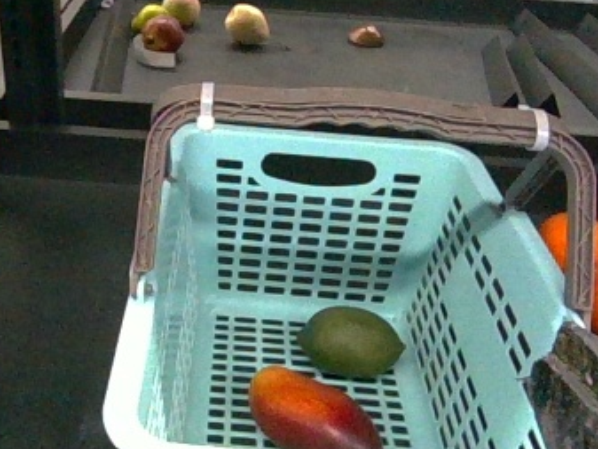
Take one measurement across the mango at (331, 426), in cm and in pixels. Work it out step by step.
Actual span ≈ 10.3 cm
Edges: (251, 397), (380, 444)
Span in the image = √((380 - 251)² + (444 - 397)²) = 137 px
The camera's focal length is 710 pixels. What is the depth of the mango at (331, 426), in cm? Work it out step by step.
Depth = focal length · actual span / span in the image = 710 · 10.3 / 137 = 53.4 cm
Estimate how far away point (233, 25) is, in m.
1.421
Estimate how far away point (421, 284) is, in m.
0.677
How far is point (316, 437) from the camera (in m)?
0.518
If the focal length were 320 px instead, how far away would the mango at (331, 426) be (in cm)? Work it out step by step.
Depth = focal length · actual span / span in the image = 320 · 10.3 / 137 = 24.1 cm
